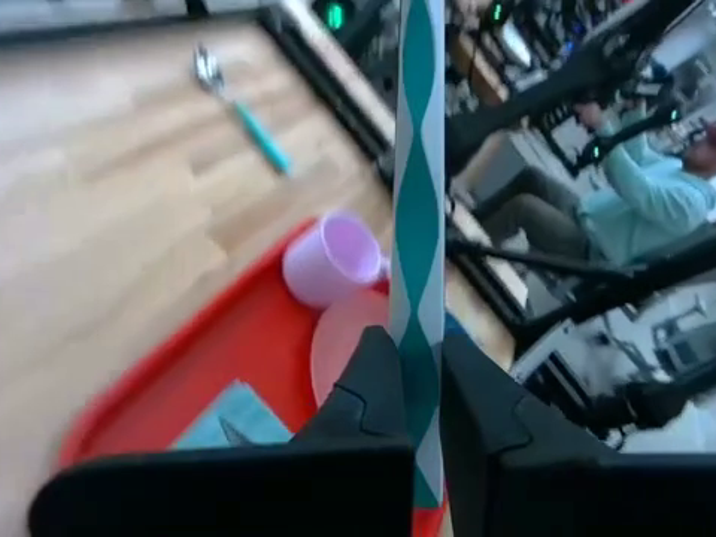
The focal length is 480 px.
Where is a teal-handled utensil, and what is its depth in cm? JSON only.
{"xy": [209, 73], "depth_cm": 62.8}
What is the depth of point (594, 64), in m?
0.766
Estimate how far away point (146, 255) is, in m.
0.464
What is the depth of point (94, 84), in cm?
50.8
